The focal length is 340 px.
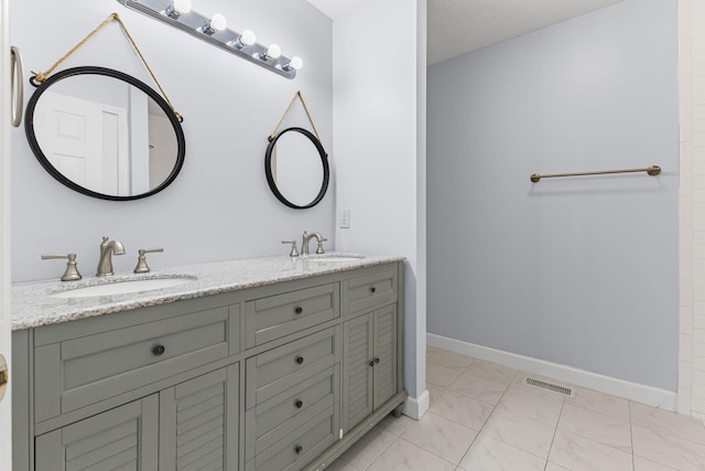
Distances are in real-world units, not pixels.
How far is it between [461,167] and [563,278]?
108cm

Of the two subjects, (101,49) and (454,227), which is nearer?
(101,49)

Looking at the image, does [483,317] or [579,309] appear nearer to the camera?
[579,309]

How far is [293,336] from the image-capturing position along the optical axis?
124cm

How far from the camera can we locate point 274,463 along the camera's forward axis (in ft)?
3.91

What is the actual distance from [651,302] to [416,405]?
1.49m

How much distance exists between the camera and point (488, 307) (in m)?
2.60

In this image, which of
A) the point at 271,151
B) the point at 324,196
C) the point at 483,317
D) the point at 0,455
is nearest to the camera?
the point at 0,455

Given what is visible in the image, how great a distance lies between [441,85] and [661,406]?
2570 mm

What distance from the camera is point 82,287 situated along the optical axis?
1.10m

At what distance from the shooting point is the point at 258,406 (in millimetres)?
1127

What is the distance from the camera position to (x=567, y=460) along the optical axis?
60.0 inches

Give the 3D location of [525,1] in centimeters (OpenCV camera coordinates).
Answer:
(104, -140, 205)

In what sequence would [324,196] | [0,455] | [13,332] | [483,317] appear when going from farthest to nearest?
1. [483,317]
2. [324,196]
3. [13,332]
4. [0,455]

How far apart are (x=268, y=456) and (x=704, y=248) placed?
232 cm

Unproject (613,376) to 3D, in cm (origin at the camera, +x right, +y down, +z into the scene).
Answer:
(161, 87, 212)

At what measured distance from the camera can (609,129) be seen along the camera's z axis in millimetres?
2100

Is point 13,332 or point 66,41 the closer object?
point 13,332

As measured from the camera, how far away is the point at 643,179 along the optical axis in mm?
1987

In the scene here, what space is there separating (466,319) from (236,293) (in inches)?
83.9

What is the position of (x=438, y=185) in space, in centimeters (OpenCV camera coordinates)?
(71, -41, 284)

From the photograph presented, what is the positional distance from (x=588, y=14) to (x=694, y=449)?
8.01 feet

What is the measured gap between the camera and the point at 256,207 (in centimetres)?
177
